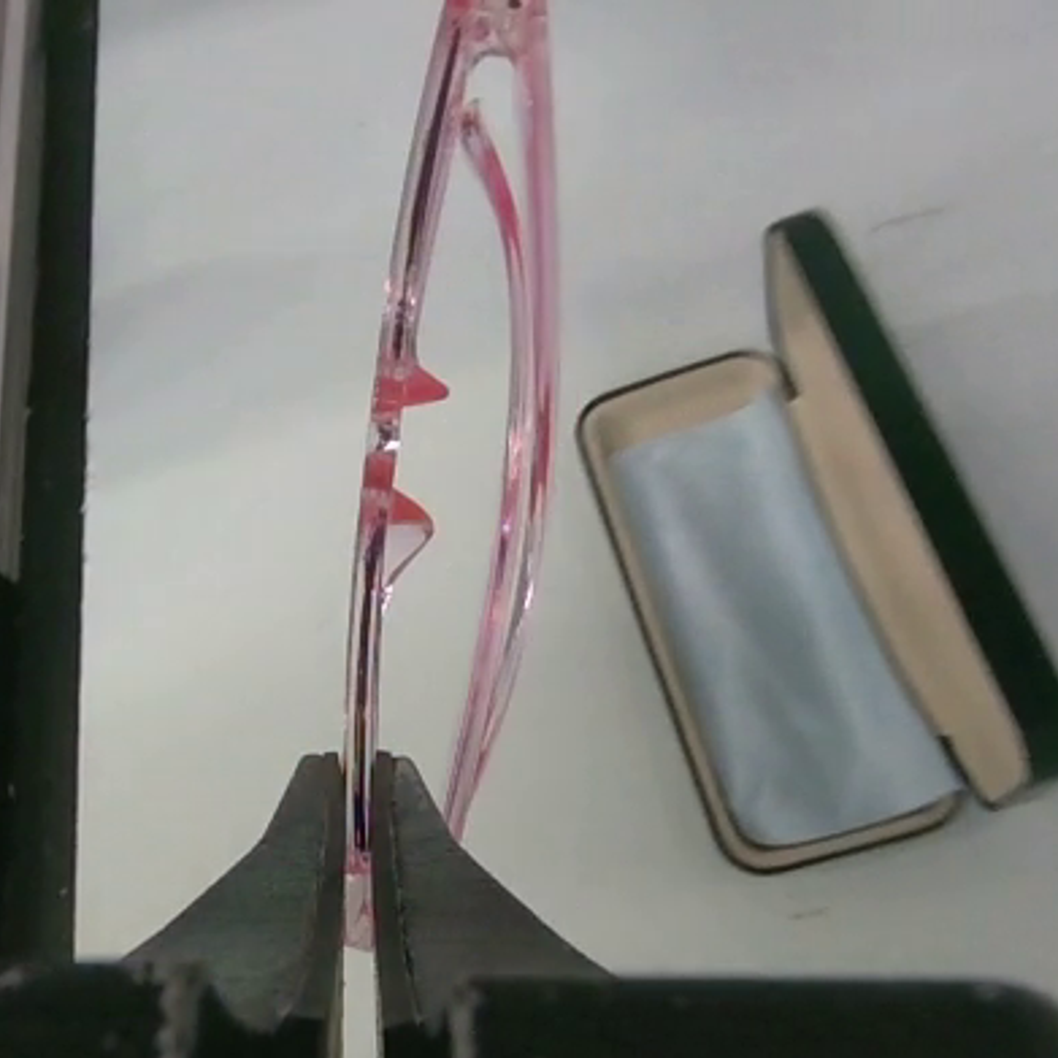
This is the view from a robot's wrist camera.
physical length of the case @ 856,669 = 165 millimetres
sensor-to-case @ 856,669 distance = 319 millimetres
